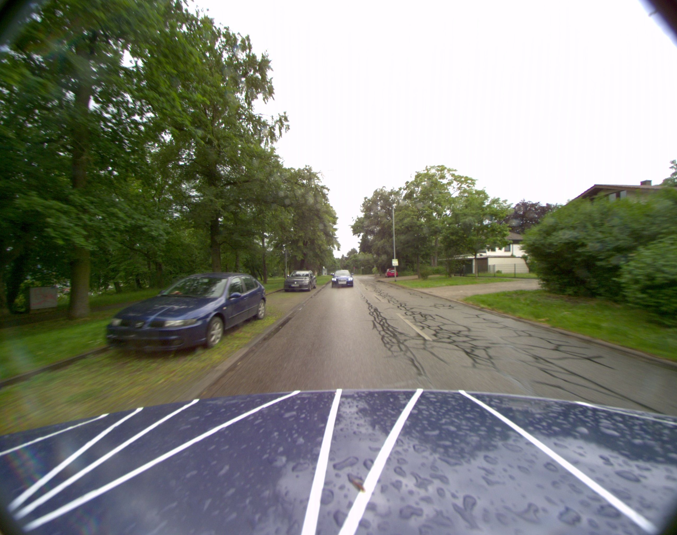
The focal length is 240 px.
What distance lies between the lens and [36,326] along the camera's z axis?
9824mm

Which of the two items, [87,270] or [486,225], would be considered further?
[486,225]

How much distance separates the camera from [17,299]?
12.9 m

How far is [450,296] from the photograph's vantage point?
13.4 metres

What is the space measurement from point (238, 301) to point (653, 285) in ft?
31.0

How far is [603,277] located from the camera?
319 inches

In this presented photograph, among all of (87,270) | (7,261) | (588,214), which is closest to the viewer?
(588,214)

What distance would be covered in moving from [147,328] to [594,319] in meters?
10.7

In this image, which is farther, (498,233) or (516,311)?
(498,233)

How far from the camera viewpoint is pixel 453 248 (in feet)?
84.8

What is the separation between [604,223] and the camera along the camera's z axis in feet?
25.4

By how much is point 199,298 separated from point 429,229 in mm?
24406

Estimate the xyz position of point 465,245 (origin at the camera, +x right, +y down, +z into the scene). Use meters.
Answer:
(11.87, -2.08, 22.28)

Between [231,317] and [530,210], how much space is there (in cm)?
6889

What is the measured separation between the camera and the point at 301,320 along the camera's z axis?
310 inches

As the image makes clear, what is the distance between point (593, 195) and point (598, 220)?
28173 millimetres

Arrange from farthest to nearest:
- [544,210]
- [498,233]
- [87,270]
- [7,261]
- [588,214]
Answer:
1. [544,210]
2. [498,233]
3. [7,261]
4. [87,270]
5. [588,214]

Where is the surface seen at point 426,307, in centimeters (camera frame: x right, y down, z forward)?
(376, 170, 1014)

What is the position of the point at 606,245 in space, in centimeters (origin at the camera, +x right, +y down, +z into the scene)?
(780, -65, 692)

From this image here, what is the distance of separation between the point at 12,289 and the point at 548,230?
86.3 ft

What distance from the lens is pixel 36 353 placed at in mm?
4204

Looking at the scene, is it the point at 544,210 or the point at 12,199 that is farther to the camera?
the point at 544,210

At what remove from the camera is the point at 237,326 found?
18.6 ft
